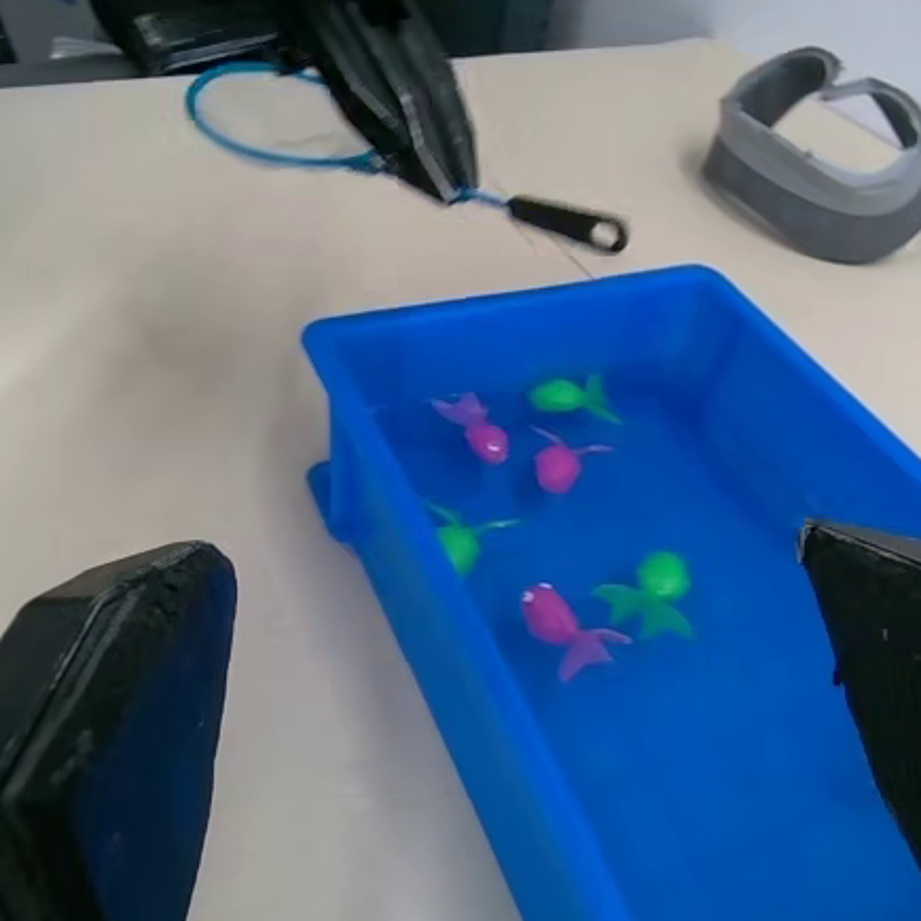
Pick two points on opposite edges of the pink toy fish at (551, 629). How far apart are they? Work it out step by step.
True size ≈ 3.3 cm
Endpoints: (522, 610), (601, 662)
Apparent size = √((601 − 522)² + (662 − 610)²) = 95 px
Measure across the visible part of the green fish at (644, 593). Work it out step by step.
True size ≈ 3.5 cm
Endpoints: (593, 593), (684, 593)
Apparent size = 684 − 593 = 91 px
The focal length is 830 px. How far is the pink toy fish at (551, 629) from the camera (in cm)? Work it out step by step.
Distance from the camera = focal length × true size ÷ apparent size = 830 × 3.3 ÷ 95 = 28.8 cm
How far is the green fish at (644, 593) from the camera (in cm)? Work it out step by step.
Distance from the camera = focal length × true size ÷ apparent size = 830 × 3.5 ÷ 91 = 31.9 cm
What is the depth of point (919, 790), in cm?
7.6
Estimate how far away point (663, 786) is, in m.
0.269
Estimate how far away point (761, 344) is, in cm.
34.9
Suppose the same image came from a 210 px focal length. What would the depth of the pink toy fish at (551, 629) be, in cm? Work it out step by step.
Distance from the camera = focal length × true size ÷ apparent size = 210 × 3.3 ÷ 95 = 7.3 cm
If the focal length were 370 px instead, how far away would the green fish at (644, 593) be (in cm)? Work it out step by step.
Distance from the camera = focal length × true size ÷ apparent size = 370 × 3.5 ÷ 91 = 14.2 cm
